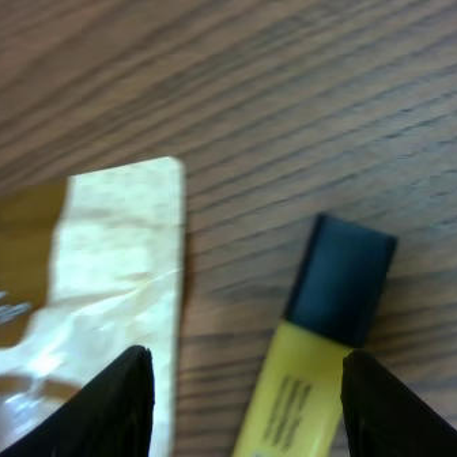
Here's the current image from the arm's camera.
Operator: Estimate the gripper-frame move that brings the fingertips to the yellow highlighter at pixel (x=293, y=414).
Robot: 0.5 inches to the right, 1.3 inches down and 0.7 inches forward
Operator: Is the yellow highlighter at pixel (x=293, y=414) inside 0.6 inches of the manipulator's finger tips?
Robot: nope
